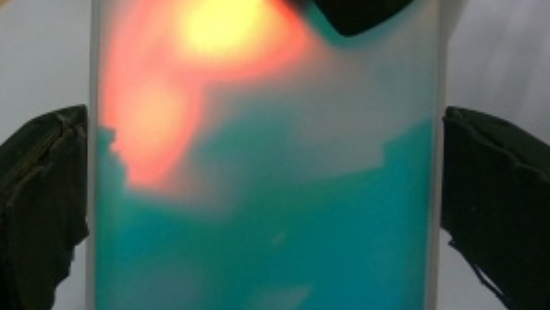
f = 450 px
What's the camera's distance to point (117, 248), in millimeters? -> That's 82 millimeters.
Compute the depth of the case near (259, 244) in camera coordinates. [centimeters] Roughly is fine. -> Approximately 8 centimeters.
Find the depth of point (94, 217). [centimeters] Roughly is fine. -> 8 centimeters.
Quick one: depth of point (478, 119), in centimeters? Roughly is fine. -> About 9 centimeters from the camera.
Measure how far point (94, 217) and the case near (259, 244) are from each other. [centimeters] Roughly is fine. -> Looks like 3 centimeters.
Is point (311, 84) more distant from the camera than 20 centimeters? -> Nope.
